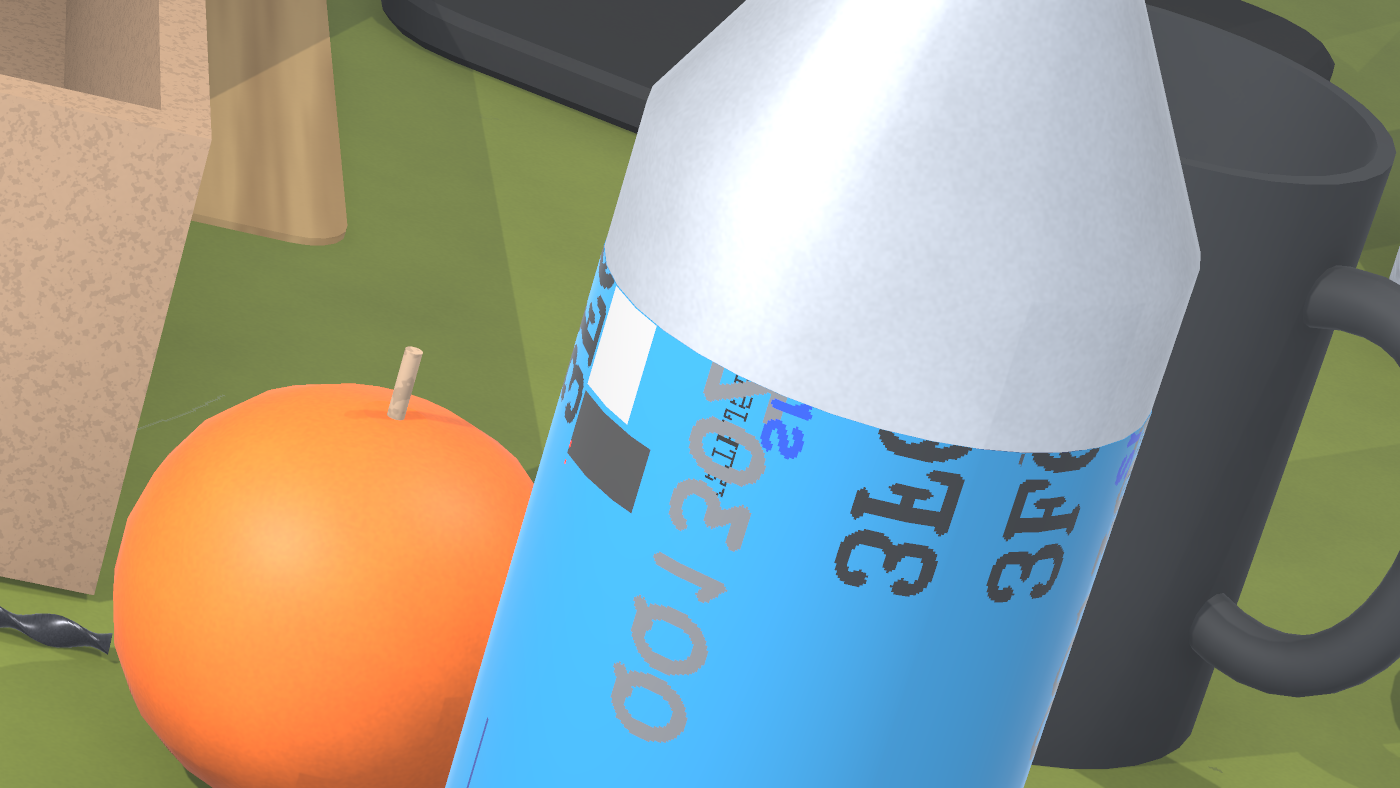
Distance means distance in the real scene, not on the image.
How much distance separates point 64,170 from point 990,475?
189 millimetres

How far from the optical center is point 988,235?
1.893 feet

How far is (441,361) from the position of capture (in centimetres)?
87.5

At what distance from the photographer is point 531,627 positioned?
614 millimetres

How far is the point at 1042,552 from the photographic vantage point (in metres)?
0.60

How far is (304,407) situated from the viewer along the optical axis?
69.2 centimetres

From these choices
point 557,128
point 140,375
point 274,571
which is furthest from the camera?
point 557,128

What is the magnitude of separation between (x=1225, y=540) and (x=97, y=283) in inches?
7.26

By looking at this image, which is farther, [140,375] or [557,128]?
[557,128]

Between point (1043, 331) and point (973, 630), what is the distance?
0.04 metres

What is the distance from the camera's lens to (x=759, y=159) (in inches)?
22.92

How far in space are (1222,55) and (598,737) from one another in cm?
25.5

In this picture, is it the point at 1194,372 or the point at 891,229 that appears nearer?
the point at 891,229

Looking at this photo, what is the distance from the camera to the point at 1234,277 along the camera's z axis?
76.1 cm

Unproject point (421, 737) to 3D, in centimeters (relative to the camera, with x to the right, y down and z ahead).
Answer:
(-3.8, 4.7, 68.0)

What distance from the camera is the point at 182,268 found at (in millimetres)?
881

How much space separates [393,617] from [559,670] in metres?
0.07

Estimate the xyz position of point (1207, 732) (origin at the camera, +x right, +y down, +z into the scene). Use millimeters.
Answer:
(83, 55, 821)

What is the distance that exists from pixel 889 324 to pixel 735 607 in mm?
41

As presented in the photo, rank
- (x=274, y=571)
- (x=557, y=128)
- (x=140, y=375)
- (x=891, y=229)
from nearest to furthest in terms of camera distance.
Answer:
(x=891, y=229), (x=274, y=571), (x=140, y=375), (x=557, y=128)

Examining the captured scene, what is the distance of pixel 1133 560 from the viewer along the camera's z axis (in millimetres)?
779

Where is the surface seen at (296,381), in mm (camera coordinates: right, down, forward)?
(-68, -2, 849)

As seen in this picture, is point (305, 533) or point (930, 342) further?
point (305, 533)
